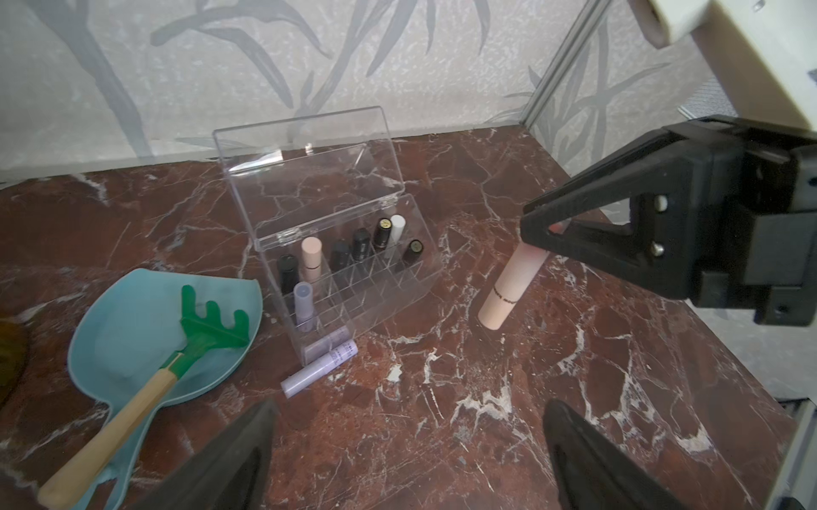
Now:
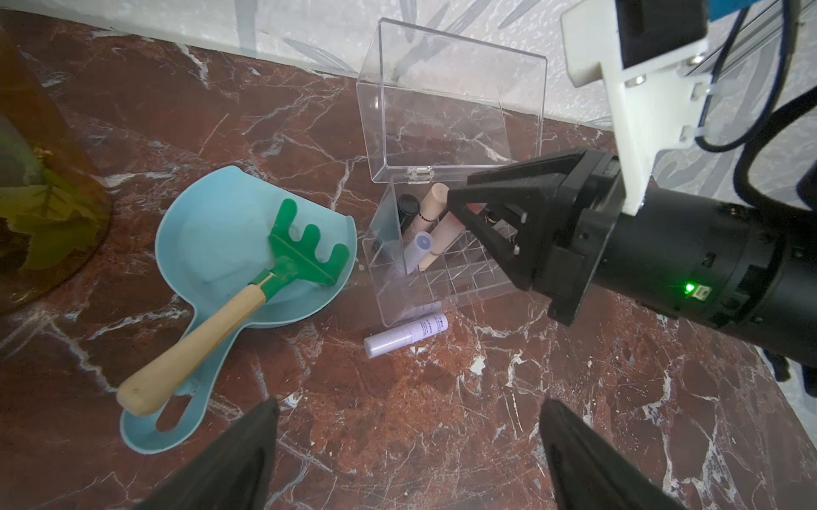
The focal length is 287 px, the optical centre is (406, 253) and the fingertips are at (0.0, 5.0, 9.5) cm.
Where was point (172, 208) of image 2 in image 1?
[82, 323]
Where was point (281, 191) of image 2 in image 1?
[187, 277]
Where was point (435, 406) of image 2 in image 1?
[357, 421]
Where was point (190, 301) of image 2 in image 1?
[106, 400]
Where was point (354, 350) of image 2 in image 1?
[275, 395]
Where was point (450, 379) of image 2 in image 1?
[369, 393]
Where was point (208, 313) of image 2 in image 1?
[121, 406]
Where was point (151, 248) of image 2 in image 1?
[67, 364]
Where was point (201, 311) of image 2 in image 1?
[117, 406]
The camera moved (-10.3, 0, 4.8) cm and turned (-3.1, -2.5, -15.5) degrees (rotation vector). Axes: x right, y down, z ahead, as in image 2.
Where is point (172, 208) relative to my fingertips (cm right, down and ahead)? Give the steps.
In image 1: (82, 323)
Lens distortion: small
Corrected for the turn = (82, 323) rotated by (3.1, 2.5, 15.5) degrees = (106, 221)
Disparity in x = 106 - 172 = -66 px
Pixels from centre = 106 - 406 = -300 px
Depth = (focal length * move right - pixels from centre * move ahead) / disparity = (287 * (-10.3) - (-300) * 4.8) / (-66) = (-2956.1 - (-1440)) / (-66) = -1516.1 / (-66) = 23.0 cm
Right of the camera ~ -18.8 cm
Down from the camera ~ -3.4 cm
From the fingertips = (right, down, depth) - fingertips = (-18.8, -3.4, 23.0) - (0.0, 5.0, 9.5) = (-18.8, -8.4, 13.5) cm
Between the fingers? no
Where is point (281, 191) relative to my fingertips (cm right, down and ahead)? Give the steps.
In image 1: (187, 277)
Lens distortion: small
Corrected for the turn = (187, 277) rotated by (3.1, 2.5, 15.5) degrees = (209, 205)
Disparity in x = 209 - 281 = -72 px
Pixels from centre = 209 - 406 = -197 px
Depth = (focal length * move right - pixels from centre * move ahead) / disparity = (287 * (-10.3) - (-197) * 4.8) / (-72) = (-2956.1 - (-945.6)) / (-72) = -2010.5 / (-72) = 27.9 cm
Right of the camera ~ -12.1 cm
Down from the camera ~ -5.7 cm
From the fingertips = (right, down, depth) - fingertips = (-12.1, -5.7, 27.9) - (0.0, 5.0, 9.5) = (-12.1, -10.7, 18.4) cm
Between the fingers? no
